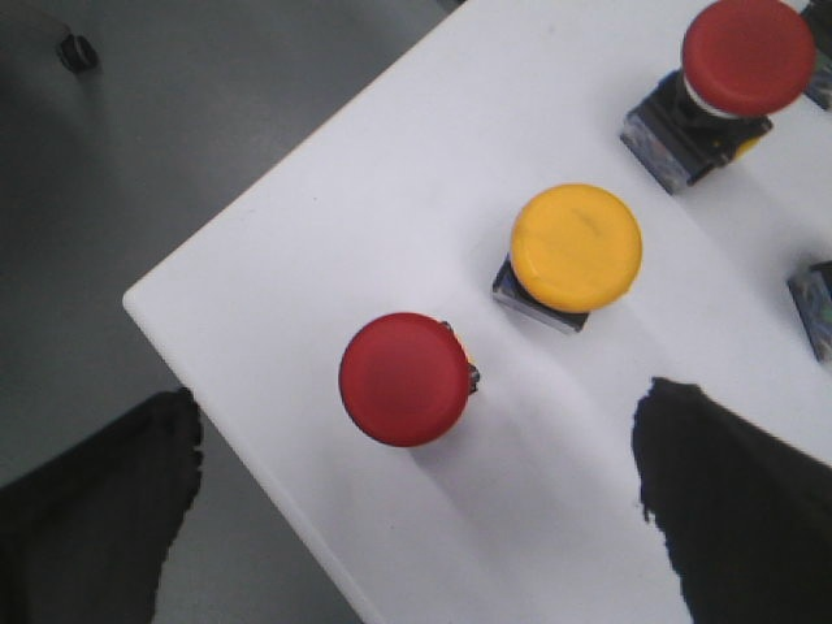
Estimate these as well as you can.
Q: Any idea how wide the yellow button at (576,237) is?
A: 37 mm.
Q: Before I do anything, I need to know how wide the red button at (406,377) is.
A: 37 mm.
